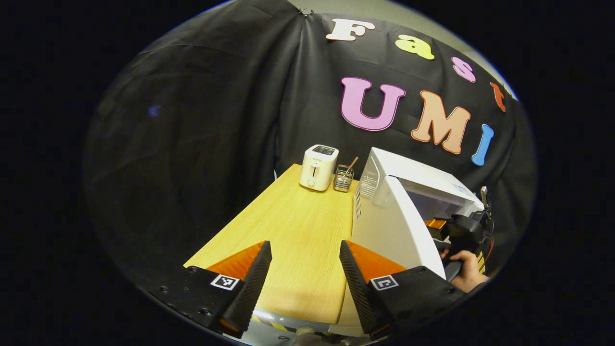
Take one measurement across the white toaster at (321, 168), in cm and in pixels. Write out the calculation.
Physical span ≈ 12.5 cm
Opposite edges: (302, 163), (333, 171)
Span in pixels = √((333 − 302)² + (171 − 163)²) = 32 px
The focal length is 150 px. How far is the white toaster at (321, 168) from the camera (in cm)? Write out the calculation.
Depth = focal length × physical span / span in pixels = 150 × 12.5 / 32 = 58.6 cm
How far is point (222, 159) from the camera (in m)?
0.52
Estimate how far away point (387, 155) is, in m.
0.44
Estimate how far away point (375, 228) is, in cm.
26.4
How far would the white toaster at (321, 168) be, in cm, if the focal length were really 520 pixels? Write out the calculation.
Depth = focal length × physical span / span in pixels = 520 × 12.5 / 32 = 203.1 cm
